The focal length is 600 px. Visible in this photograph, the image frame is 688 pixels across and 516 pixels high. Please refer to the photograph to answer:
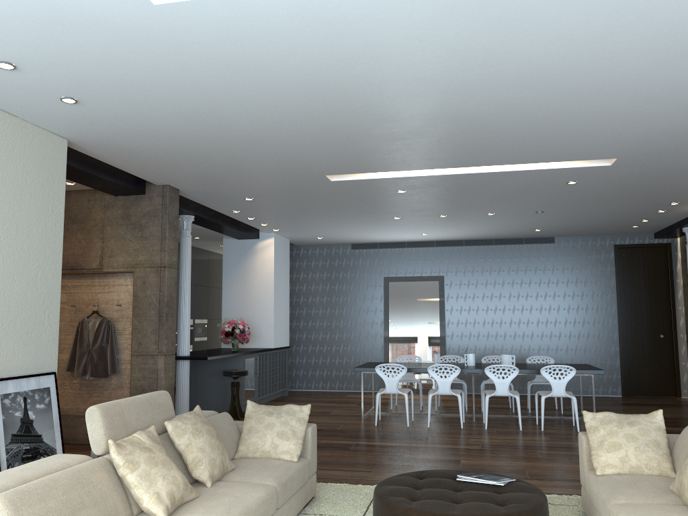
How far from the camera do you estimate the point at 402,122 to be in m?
4.85

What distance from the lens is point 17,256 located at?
462 cm

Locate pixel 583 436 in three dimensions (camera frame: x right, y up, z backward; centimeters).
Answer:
(168, -125, -417)

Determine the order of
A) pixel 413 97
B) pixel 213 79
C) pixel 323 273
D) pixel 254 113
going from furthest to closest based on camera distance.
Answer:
pixel 323 273
pixel 254 113
pixel 413 97
pixel 213 79

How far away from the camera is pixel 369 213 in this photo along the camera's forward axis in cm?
893

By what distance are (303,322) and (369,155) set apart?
7.02 metres

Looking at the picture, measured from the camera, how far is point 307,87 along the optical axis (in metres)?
4.10

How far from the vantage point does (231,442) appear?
4.41m

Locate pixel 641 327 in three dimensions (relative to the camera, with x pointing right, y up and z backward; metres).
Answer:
(5.52, -1.29, -11.06)

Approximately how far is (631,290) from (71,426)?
31.6 feet

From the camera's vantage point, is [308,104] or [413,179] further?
[413,179]

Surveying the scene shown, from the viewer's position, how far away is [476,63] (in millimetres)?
3746

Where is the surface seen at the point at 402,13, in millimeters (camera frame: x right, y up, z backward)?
(309, 1286, -3128)

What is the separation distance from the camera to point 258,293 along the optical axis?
10.7 m

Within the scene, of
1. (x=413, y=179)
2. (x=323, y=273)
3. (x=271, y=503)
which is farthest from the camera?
(x=323, y=273)

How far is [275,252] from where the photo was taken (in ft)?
35.4

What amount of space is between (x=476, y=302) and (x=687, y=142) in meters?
6.54

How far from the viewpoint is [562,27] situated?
10.8ft

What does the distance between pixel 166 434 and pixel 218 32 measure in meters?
2.45

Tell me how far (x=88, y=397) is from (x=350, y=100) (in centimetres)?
492

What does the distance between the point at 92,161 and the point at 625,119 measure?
16.4ft

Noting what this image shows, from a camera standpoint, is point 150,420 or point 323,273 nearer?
point 150,420
